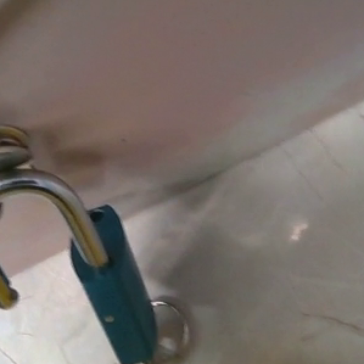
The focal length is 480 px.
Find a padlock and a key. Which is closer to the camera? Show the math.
Padlock: pixel (114, 286), depth ≈ 9.3 cm
Key: pixel (169, 336), depth ≈ 11.6 cm
Compare the depths: 9.3 < 11.6
Closer to the camera: padlock
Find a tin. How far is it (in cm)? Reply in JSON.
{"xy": [256, 32], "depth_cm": 7.3}
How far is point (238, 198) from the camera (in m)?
0.11
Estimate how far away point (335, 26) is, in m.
0.08
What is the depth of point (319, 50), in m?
0.08
